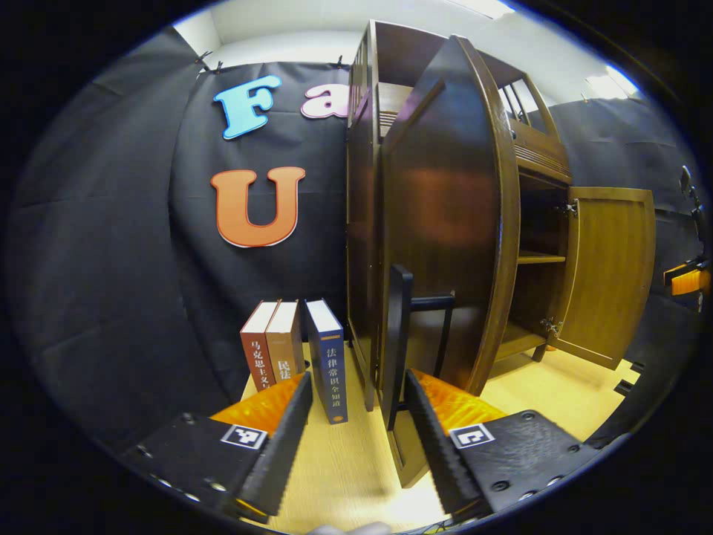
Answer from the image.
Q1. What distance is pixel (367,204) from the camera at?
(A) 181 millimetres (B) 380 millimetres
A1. (B)

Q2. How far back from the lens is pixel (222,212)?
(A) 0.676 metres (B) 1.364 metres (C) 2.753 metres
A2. (A)

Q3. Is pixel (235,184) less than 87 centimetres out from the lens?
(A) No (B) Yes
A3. (B)

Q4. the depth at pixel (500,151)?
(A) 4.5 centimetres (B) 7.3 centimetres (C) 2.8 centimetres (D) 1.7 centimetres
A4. (B)

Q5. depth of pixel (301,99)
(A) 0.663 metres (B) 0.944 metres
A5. (A)

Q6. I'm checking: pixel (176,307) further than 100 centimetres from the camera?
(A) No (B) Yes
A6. (A)

